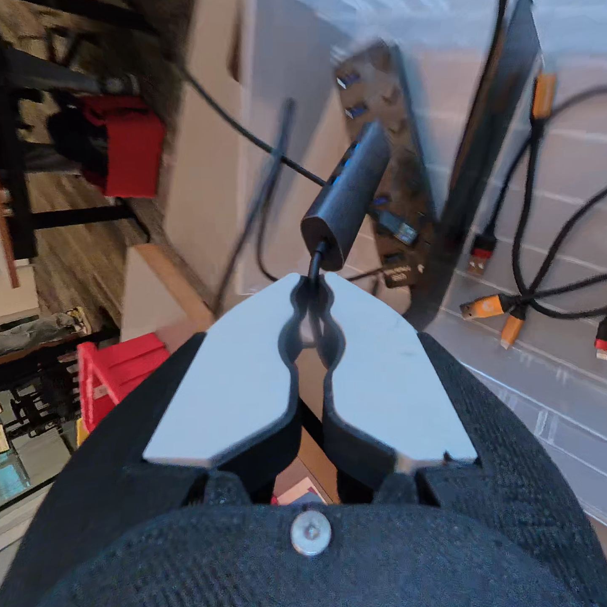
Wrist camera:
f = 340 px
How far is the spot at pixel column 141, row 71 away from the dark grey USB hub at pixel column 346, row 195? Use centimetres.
202.0 cm

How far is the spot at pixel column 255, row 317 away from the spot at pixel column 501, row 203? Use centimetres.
20.9 cm

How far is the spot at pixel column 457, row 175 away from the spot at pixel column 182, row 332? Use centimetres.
42.7 cm

